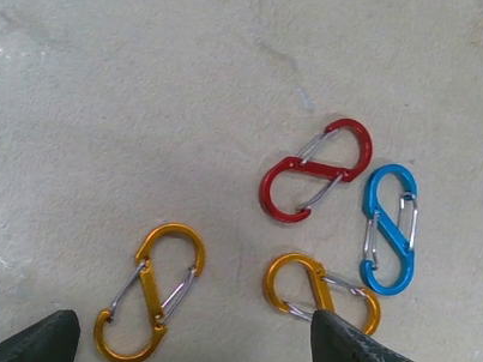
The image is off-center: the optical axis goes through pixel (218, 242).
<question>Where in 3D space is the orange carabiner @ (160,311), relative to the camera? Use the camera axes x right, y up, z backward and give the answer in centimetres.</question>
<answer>-2.0, -2.3, -16.0</answer>
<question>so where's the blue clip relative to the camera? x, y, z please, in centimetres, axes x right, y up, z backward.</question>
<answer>6.2, 0.9, -18.0</answer>
